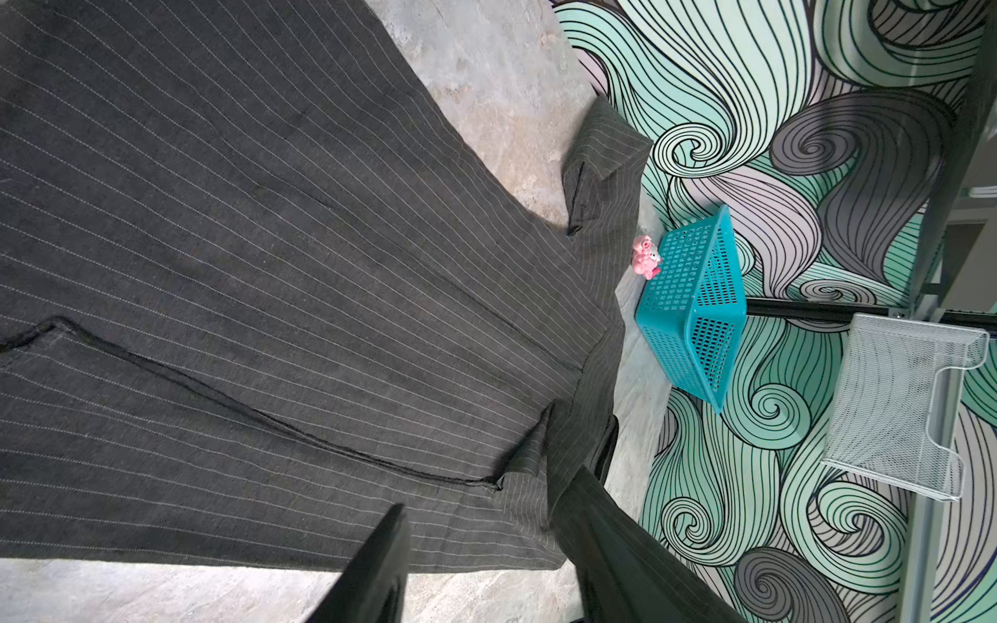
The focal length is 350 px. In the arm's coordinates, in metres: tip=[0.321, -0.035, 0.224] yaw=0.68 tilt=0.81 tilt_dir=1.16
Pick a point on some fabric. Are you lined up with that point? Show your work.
Fabric: pixel (313, 336)
Going straight down, the gripper lands at: (281, 370)
Gap right in the picture ≈ 0.021 m
Gap up in the picture ≈ 0.020 m
Picture right, in the arm's axes = (cos(yaw), sin(yaw)) = (cos(0.68), sin(0.68)) = (0.778, 0.629)
Picture up, in the arm's axes = (-sin(yaw), cos(yaw)) = (-0.629, 0.778)
Move = gap right × picture right + gap up × picture up = 0.021 × (0.778, 0.629) + 0.020 × (-0.629, 0.778) = (0.004, 0.029) m
New position = tip + move = (0.321, -0.035) + (0.004, 0.029) = (0.325, -0.006) m
Distance to move = √(0.004² + 0.029²) = 0.029 m
Lined up (within 0.02 m)? 0.029 ≥ 0.02, so no
